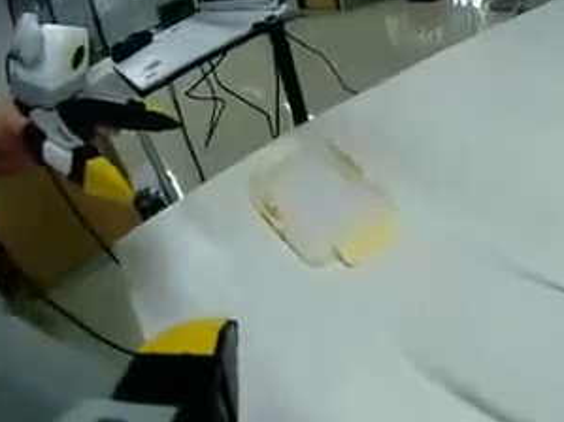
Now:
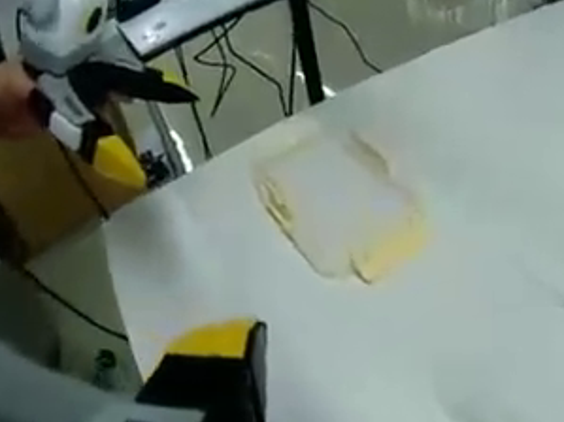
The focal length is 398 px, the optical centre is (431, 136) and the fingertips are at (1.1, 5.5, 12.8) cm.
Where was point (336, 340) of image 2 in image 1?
[323, 317]
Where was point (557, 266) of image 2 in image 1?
[524, 247]
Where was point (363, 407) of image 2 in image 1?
[348, 373]
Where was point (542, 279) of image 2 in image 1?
[510, 258]
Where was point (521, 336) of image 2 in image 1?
[492, 307]
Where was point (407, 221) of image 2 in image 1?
[383, 217]
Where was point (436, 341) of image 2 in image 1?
[412, 314]
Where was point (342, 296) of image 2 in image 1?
[327, 282]
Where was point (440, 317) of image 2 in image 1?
[414, 293]
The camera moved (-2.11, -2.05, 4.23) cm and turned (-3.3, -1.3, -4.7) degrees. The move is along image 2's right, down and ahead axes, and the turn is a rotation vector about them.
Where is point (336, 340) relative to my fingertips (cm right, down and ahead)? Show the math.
Same point in image 1: (323, 317)
Lens distortion: large, but it mostly cancels out here
With the camera's turn undone = (323, 317) rotated by (3.3, 1.3, 4.7) degrees = (322, 280)
Shift in y = 280 − 340 = -60 px
Pixels from centre = 280 − 136 = 144 px
Depth = (focal length × move down − pixels from centre × move ahead) ÷ shift = (398 × (-2.05) − 144 × 4.23) ÷ (-60) = (-815.9 − 609.12) ÷ (-60) = -1425.02 ÷ (-60) = 23.8 cm
Right of the camera ≈ -6.4 cm
Down from the camera ≈ 13.7 cm
From the fingertips = (right, down, depth) − fingertips = (-6.4, 13.7, 23.8) − (1.1, 5.5, 12.8) = (-7.5, 8.2, 11.0) cm
Would closing now pinch that exact spot? no
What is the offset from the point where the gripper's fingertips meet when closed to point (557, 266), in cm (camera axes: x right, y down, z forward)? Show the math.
Same point in image 1: (524, 247)
Lens distortion: too large to triangulate
Depth ≈ 27.2 cm
Right of the camera ≈ 9.3 cm
Down from the camera ≈ 9.6 cm
From the fingertips = (right, down, depth) − fingertips = (9.3, 9.6, 27.2) − (1.1, 5.5, 12.8) = (8.2, 4.1, 14.4) cm
Would closing now pinch that exact spot? no
